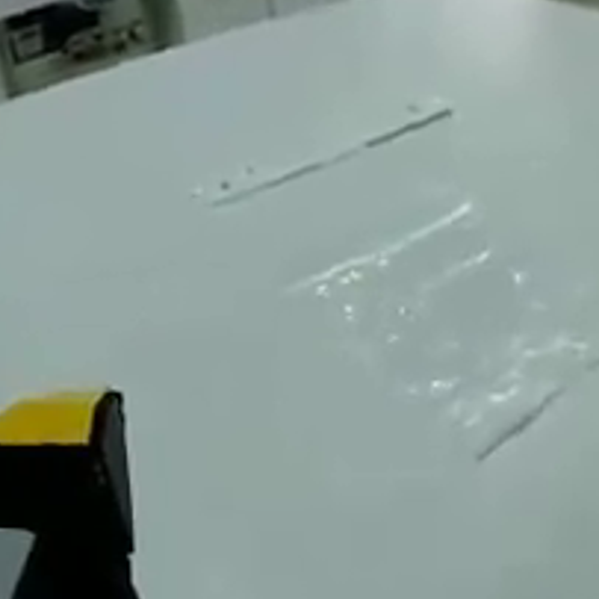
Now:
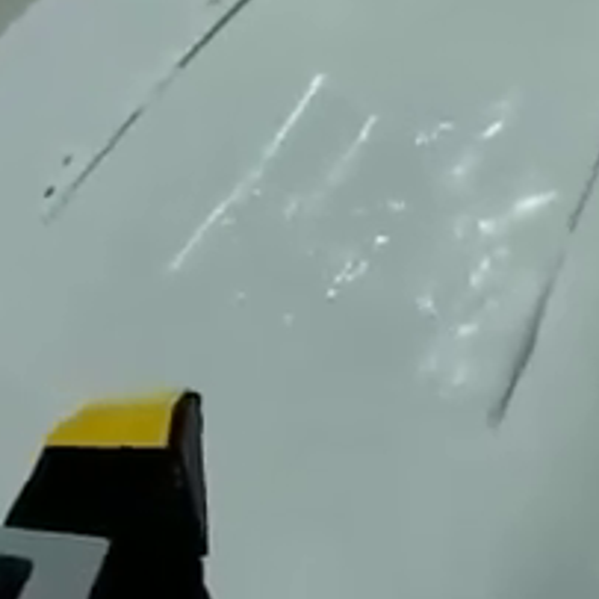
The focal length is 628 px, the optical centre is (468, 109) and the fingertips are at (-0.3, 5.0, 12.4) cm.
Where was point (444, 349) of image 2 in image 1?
[465, 408]
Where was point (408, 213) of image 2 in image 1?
[481, 321]
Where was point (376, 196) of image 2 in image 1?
[465, 301]
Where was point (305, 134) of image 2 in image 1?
[438, 239]
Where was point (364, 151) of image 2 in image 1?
[473, 269]
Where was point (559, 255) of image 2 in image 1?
[565, 385]
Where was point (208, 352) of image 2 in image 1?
[276, 372]
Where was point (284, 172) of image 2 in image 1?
[409, 259]
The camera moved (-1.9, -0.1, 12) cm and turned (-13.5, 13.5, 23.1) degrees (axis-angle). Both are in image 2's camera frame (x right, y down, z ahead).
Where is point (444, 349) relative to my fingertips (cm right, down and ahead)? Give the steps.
In image 1: (465, 408)
Lens distortion: too large to triangulate
Depth ≈ 24.1 cm
Right of the camera ≈ -1.0 cm
Down from the camera ≈ 9.7 cm
Offset = (right, down, depth) − fingertips = (-1.0, 9.7, 24.1) − (-0.3, 5.0, 12.4) = (-0.7, 4.7, 11.7) cm
Is that point where the fingertips would close? no
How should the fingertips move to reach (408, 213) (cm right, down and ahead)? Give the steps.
In image 1: (481, 321)
Lens distortion: too large to triangulate
Depth ≈ 30.1 cm
Right of the camera = (x − centre x) × depth / focal length = (408 − 468) × 30.1 / 628 = -2.9 cm
Down from the camera = (y − centre y) × depth / focal length = (213 − 109) × 30.1 / 628 = 5.0 cm
Offset = (right, down, depth) − fingertips = (-2.9, 5.0, 30.1) − (-0.3, 5.0, 12.4) = (-2.6, 0.0, 17.7) cm
Is that point where the fingertips would close? no
